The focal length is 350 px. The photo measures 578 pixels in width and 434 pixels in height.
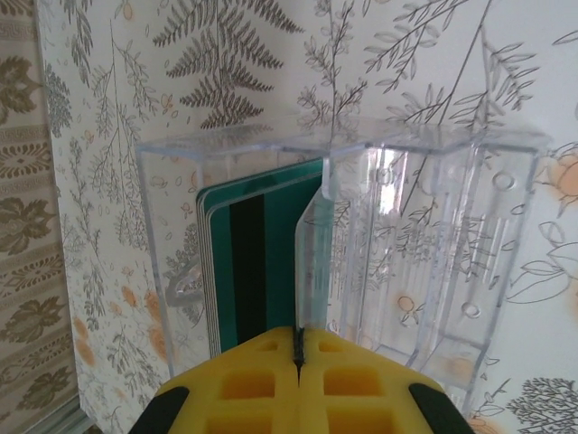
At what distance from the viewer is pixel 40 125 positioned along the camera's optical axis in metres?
0.335

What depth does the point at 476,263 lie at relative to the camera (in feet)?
0.505

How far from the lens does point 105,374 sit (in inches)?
16.55

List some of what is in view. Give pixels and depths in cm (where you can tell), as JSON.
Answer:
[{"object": "clear plastic box", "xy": [361, 226]}, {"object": "thin credit card", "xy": [280, 244], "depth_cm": 10.2}]

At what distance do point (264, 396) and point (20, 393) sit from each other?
1.855ft

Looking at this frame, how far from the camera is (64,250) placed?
0.366m

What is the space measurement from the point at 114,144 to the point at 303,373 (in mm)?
252

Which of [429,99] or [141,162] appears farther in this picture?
[141,162]

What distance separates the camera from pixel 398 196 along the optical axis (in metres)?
0.163

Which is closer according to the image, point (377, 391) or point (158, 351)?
point (377, 391)

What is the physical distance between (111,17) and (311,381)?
9.91 inches

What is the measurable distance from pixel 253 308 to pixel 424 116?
10.6 cm

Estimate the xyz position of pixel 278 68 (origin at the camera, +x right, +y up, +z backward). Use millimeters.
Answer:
(-7, 74, -173)

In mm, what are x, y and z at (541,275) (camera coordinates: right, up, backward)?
(102, -24, -142)

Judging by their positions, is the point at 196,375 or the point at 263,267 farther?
the point at 263,267

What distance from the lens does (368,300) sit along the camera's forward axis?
0.622ft

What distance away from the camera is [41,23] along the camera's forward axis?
0.856 feet

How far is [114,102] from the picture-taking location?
24.7 centimetres
